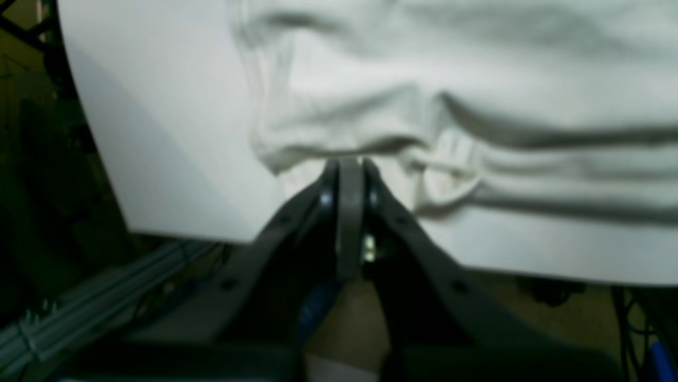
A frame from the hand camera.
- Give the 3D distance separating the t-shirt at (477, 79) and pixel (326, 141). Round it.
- Around 0.09 metres.
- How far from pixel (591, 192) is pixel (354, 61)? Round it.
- Around 0.14 metres.
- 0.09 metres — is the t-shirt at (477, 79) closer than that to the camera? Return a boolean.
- False
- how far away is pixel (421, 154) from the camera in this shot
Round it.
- Around 0.17 metres.
